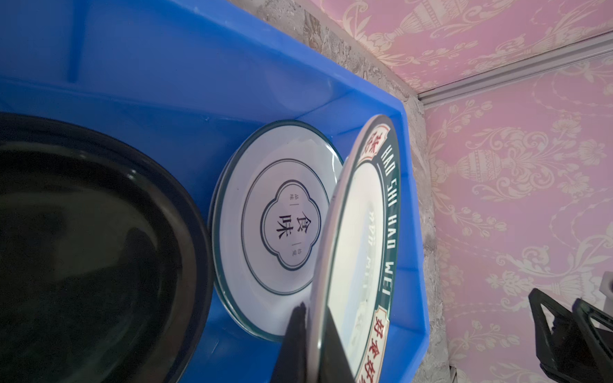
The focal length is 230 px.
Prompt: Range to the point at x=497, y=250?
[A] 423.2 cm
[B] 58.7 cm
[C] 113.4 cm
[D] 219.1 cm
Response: B

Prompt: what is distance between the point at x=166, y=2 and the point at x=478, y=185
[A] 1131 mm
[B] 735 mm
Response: B

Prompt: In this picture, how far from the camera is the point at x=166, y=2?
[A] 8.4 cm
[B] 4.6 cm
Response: A

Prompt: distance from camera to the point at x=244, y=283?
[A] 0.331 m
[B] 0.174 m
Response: B

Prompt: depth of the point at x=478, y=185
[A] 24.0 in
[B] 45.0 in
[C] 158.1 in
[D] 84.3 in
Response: A

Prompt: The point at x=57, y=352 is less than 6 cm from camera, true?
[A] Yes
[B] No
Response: B

